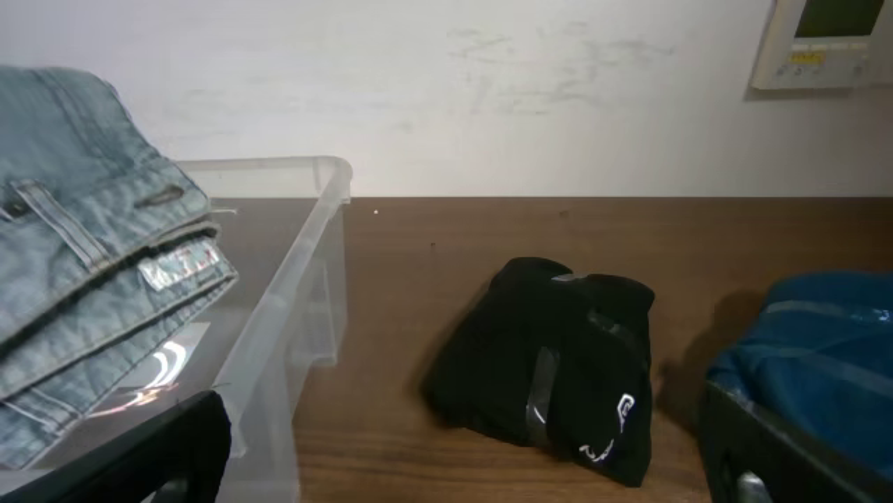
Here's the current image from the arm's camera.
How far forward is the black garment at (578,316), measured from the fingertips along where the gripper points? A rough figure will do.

7 in forward.

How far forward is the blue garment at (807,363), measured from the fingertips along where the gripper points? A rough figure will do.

6 in forward.

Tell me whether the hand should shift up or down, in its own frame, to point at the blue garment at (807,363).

For pointing at the blue garment at (807,363), the required vertical shift in the gripper's own frame is down.

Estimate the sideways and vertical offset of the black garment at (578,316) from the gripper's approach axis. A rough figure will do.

Move 4 in to the right and 4 in down.

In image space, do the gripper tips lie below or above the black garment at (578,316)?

The gripper tips appear below the black garment at (578,316) in the image.

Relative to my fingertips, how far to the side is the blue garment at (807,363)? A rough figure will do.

I'd say 8 in to the right.

